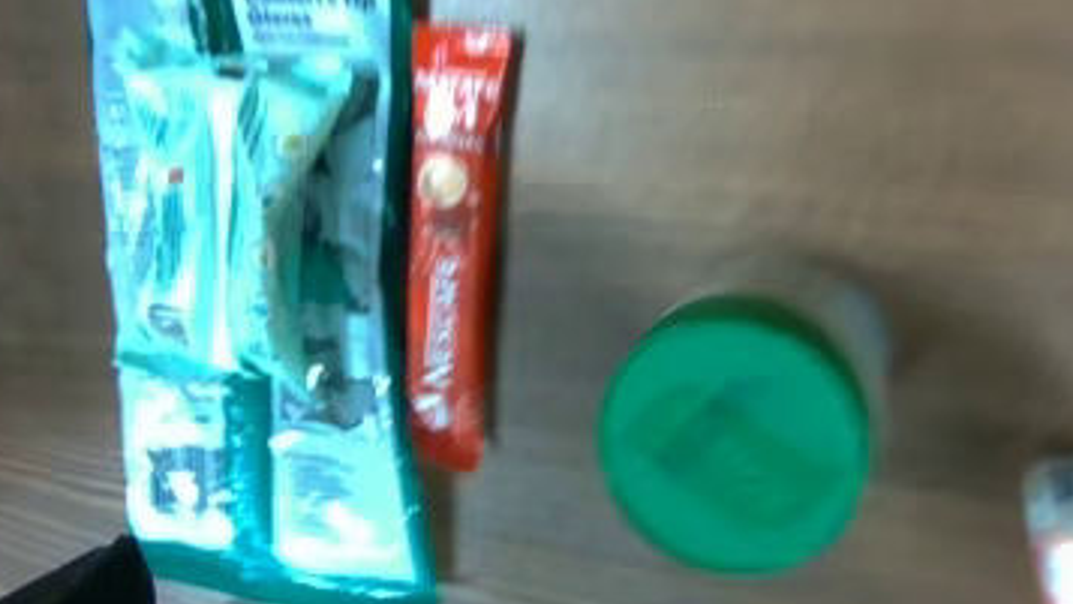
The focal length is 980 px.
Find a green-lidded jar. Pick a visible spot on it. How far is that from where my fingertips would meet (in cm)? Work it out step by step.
Where the fingertips would meet: at (616, 599), depth ≈ 9.5 cm
Green-lidded jar: at (743, 398), depth ≈ 22.8 cm
Forward = object depth - fingertip depth = 22.8 - 9.5 = 13.3 cm
Right of the fingertips ≈ 3.0 cm
Down from the fingertips ≈ 0.2 cm
Distance = √(forward² + right² + down²) = √(13.3² + 3.0² + 0.2²) = 13.6 cm
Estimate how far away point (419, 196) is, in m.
0.329
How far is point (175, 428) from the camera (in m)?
0.378
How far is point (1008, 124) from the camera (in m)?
0.276
